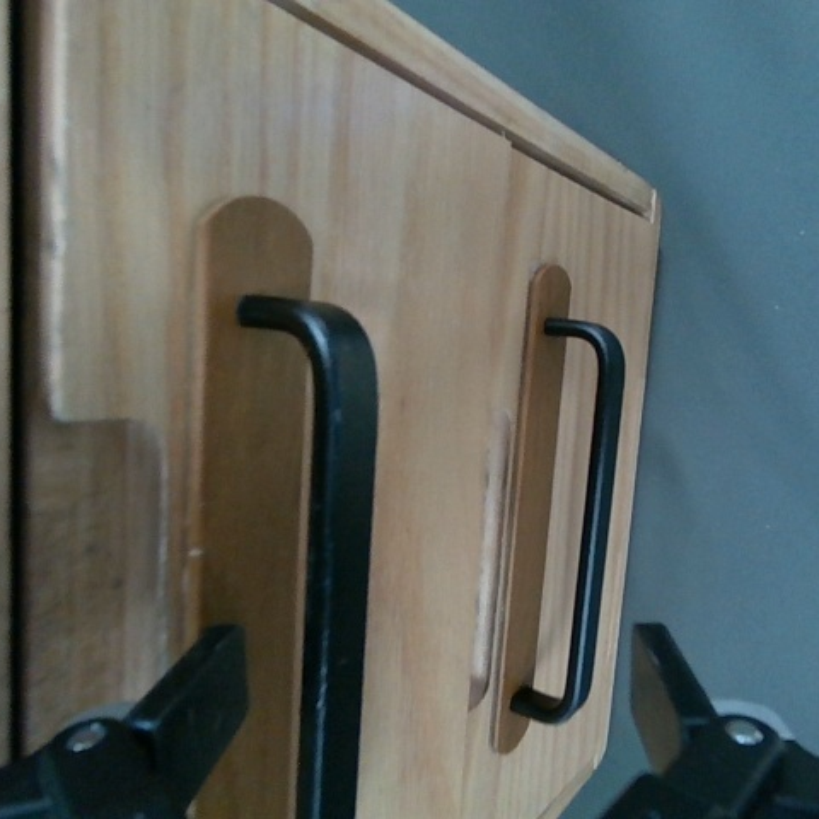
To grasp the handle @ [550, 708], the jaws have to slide right.
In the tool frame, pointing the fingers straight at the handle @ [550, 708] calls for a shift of 4.2 centimetres right and 8.8 centimetres down.
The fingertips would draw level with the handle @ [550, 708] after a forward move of 11.2 centimetres.
